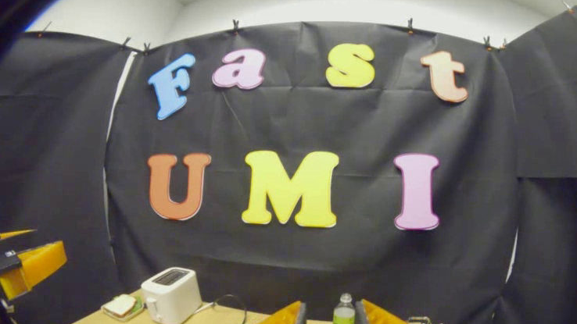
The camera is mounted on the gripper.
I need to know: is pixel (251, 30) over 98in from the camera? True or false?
False
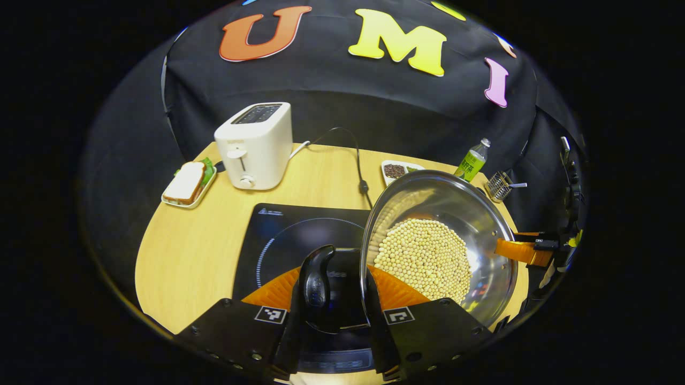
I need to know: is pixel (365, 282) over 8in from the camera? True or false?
False
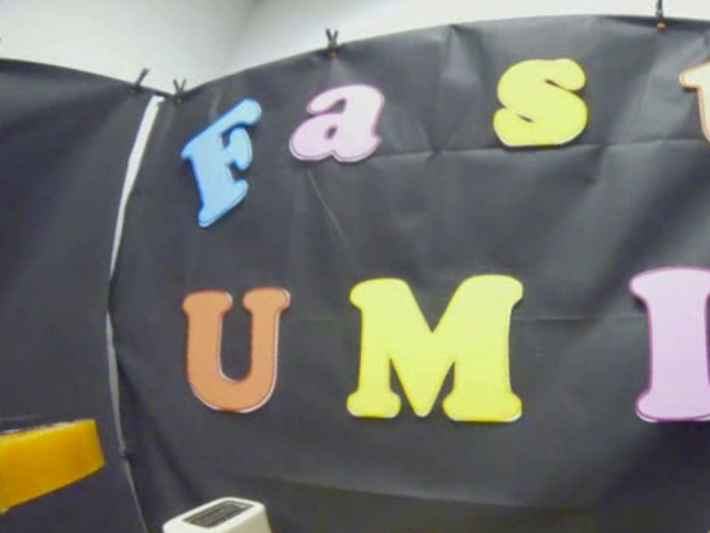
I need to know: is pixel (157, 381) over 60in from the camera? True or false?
False
